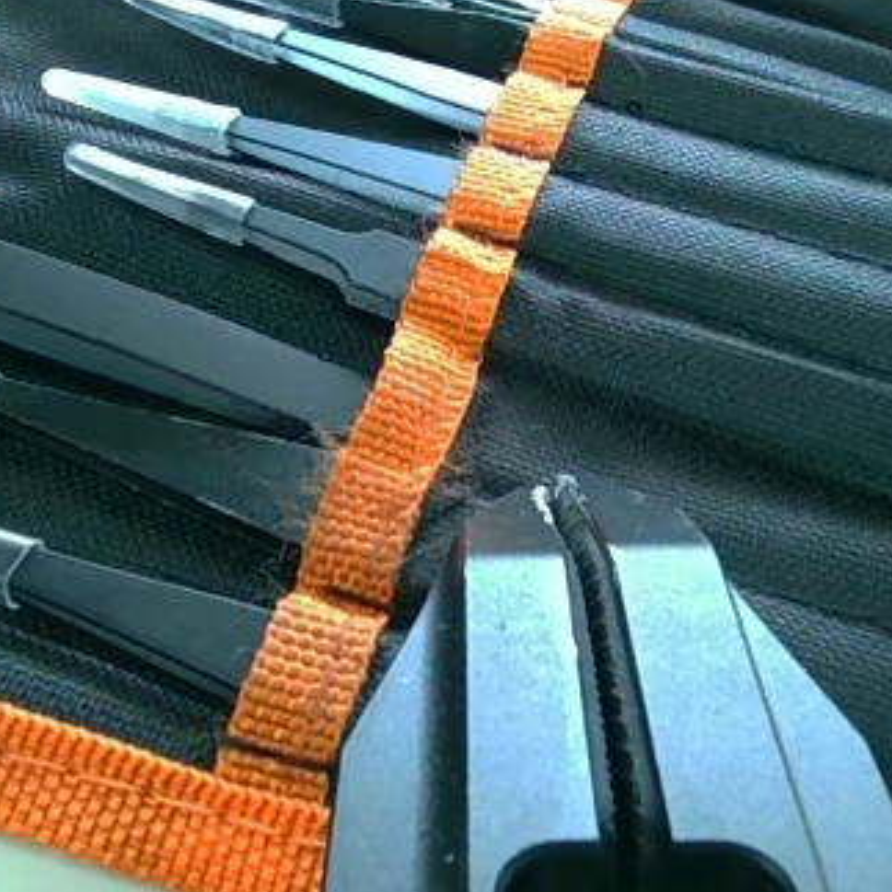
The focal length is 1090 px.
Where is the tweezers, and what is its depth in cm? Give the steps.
Location: (410, 180)
Edges: (55, 99), (450, 189)
Span in the image = √((450 - 55)² + (189 - 99)²) = 405 px
Physical span ≈ 5.1 cm
Depth = focal length × physical span / span in the image = 1090 × 5.1 / 405 = 13.7 cm
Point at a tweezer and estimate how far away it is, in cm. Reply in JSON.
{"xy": [202, 636], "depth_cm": 9.7}
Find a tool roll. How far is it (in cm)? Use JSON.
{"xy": [760, 258], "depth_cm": 12.4}
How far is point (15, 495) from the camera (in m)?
0.10
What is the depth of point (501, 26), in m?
0.14
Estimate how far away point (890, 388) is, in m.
0.12
